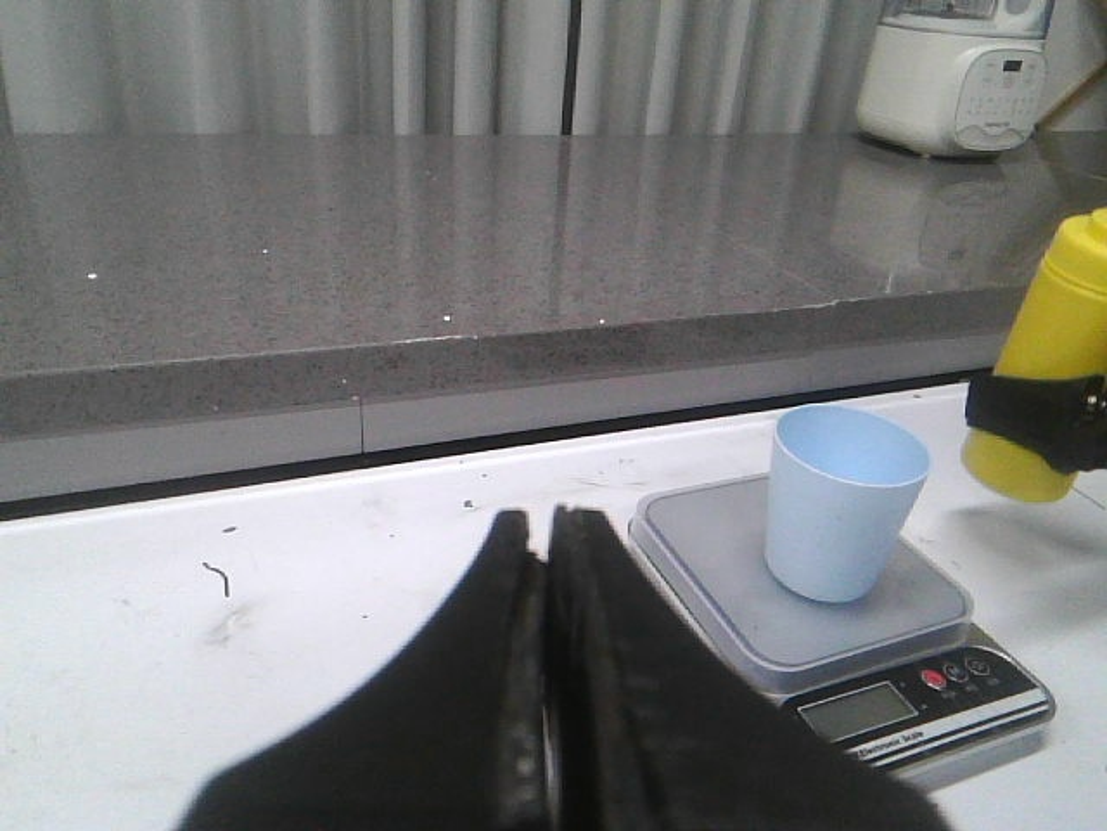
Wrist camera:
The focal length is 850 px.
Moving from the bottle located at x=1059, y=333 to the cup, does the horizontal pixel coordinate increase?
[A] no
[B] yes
[A]
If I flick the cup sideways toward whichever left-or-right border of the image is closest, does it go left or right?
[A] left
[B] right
[B]
